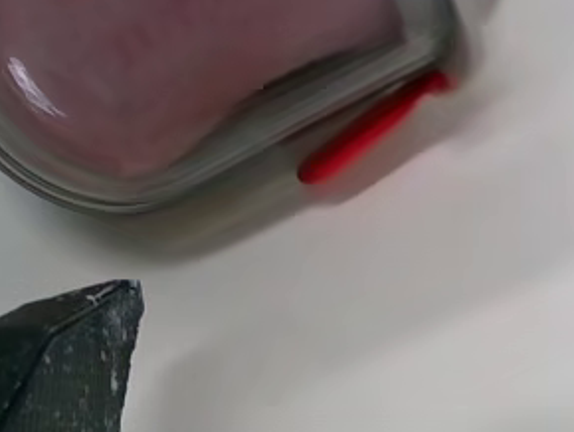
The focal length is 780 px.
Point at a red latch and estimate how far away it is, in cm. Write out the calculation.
Location: (375, 129)
Endpoints: (304, 181), (443, 73)
Size in the image = sqrt((443 - 304)^2 + (181 - 73)^2) = 176 px
Physical size ≈ 3.2 cm
Depth = focal length * physical size / size in the image = 780 * 3.2 / 176 = 14.2 cm
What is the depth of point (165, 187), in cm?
12.4
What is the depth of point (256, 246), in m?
0.136
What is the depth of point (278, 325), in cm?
12.7
